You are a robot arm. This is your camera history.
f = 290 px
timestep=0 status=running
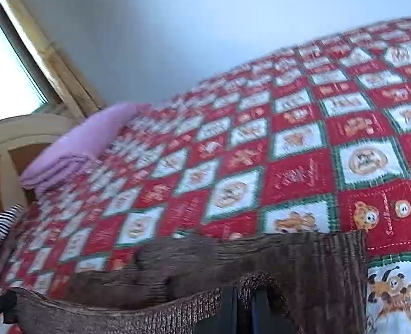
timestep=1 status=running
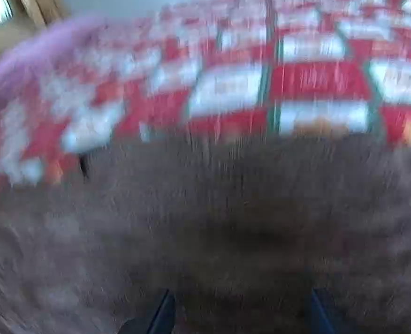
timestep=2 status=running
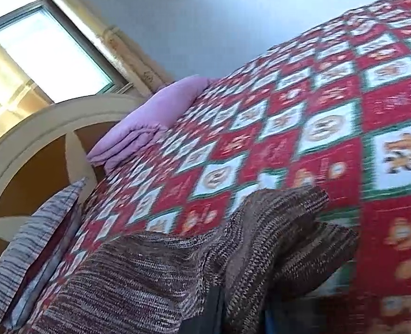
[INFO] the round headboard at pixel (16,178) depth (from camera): 113 cm
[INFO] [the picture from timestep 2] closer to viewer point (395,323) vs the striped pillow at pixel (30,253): Point (395,323)
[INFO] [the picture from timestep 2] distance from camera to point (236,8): 182 cm
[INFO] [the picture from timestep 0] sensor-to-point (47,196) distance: 117 cm
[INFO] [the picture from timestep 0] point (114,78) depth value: 217 cm
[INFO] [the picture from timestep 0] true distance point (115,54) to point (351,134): 210 cm
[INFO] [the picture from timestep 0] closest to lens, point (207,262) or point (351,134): Point (207,262)
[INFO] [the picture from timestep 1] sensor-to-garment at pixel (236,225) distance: 16 cm
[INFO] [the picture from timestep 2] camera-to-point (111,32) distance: 168 cm
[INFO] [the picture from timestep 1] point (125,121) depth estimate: 35 cm
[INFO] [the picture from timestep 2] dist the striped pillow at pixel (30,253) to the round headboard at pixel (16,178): 54 cm
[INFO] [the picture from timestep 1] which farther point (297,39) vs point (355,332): Point (297,39)
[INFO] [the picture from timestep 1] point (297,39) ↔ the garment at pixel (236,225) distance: 32 cm
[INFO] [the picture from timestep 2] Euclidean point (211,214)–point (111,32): 174 cm
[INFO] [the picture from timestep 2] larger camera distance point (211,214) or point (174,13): Point (174,13)
